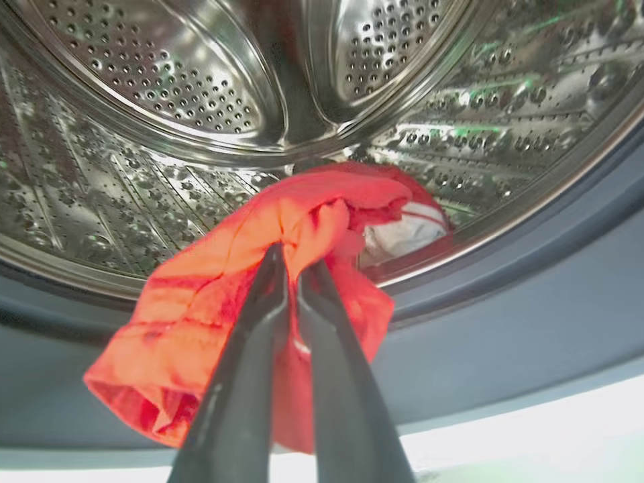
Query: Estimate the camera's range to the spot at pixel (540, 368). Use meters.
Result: In this image, the depth of the spot at pixel (540, 368) is roughly 0.174 m.
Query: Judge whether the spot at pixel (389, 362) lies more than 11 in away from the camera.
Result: nope
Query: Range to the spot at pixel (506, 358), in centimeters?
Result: The estimated depth of the spot at pixel (506, 358) from the camera is 18.7 cm.
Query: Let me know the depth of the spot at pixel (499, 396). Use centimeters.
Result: The estimated depth of the spot at pixel (499, 396) from the camera is 17.9 cm.
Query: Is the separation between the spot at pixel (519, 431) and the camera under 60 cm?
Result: yep
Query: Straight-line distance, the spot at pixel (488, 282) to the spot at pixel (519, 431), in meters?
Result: The spot at pixel (488, 282) and the spot at pixel (519, 431) sit about 0.108 m from each other.
